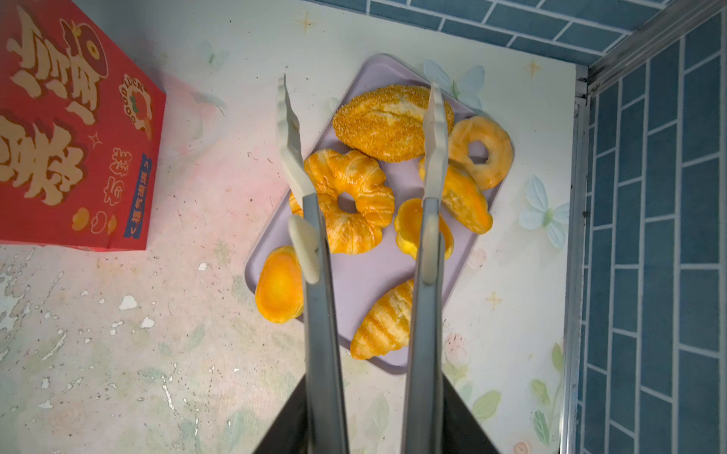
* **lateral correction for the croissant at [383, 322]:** right
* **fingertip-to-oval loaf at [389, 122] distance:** 0.302m
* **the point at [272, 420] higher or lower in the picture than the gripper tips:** lower
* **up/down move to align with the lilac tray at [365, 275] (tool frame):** down 0.124m
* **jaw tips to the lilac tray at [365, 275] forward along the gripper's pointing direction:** 0.245m
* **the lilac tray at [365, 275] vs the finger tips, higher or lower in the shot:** higher
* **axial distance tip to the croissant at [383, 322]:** 0.181m
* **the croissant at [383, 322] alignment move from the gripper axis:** right 0.020m; down 0.146m
